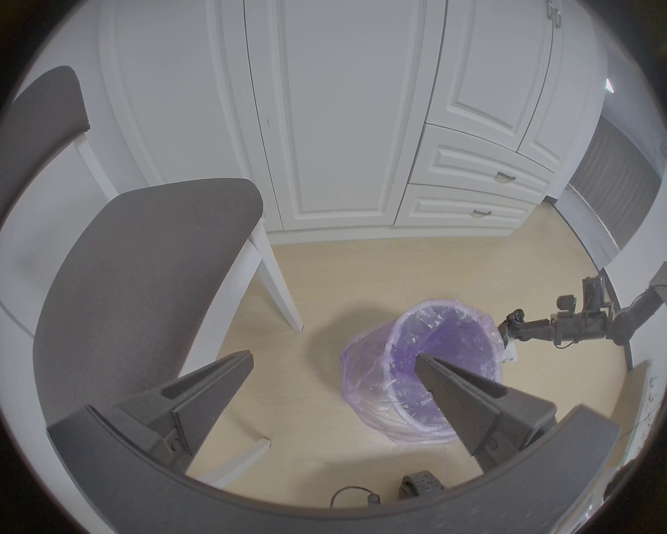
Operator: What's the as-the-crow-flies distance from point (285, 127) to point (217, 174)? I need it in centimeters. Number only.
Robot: 22.9
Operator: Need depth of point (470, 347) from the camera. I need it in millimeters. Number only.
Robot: 283
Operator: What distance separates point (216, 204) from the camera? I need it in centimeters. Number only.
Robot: 14.1
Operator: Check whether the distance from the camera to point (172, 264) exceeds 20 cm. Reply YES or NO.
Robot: NO
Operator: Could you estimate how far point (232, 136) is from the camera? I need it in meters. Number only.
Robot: 0.336
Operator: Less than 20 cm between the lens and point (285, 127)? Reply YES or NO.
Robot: NO
